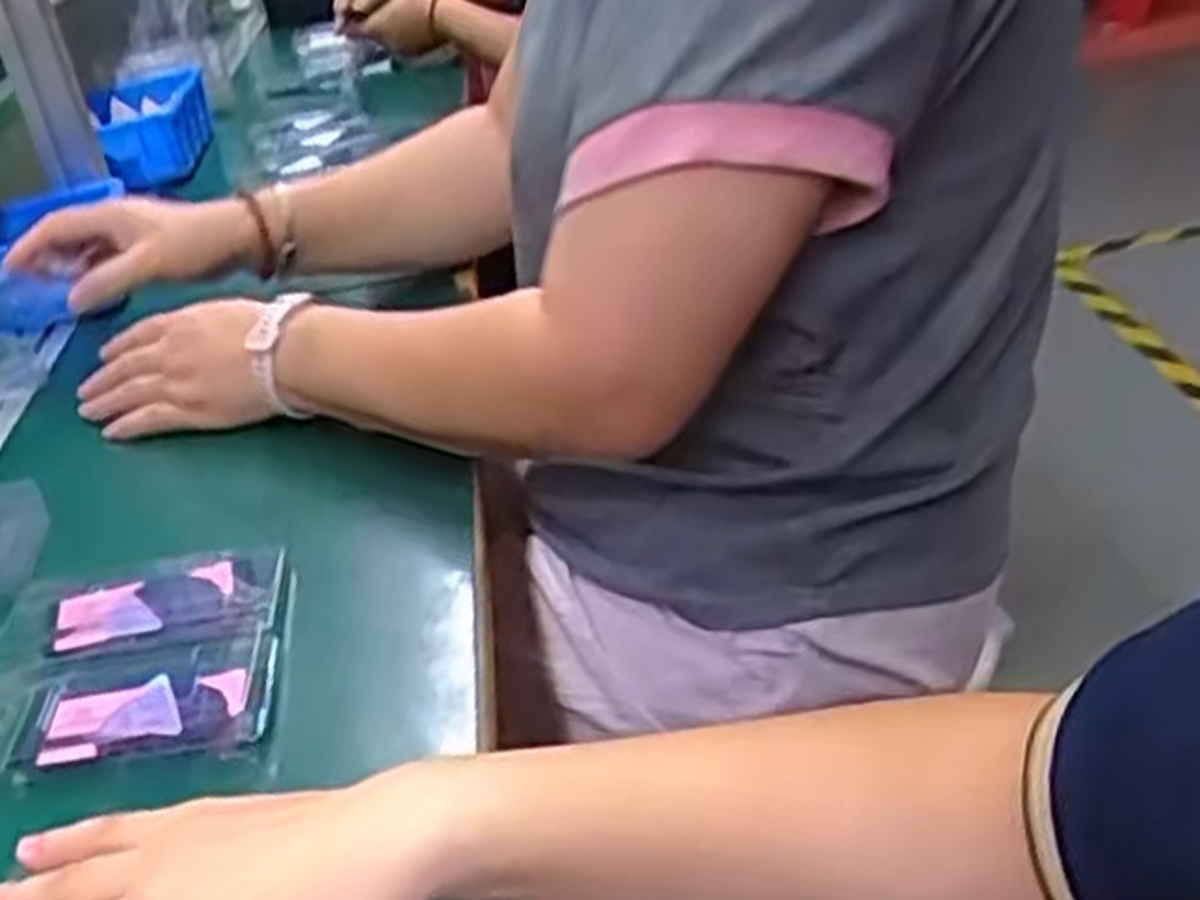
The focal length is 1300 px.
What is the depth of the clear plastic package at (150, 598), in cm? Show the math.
Endpoints: (50, 621), (281, 584)
Physical size ~ 10.7 cm
Size in the image = sqrt((281 - 50)**2 + (621 - 584)**2) = 234 px
Depth = focal length * physical size / size in the image = 1300 * 10.7 / 234 = 59.4 cm
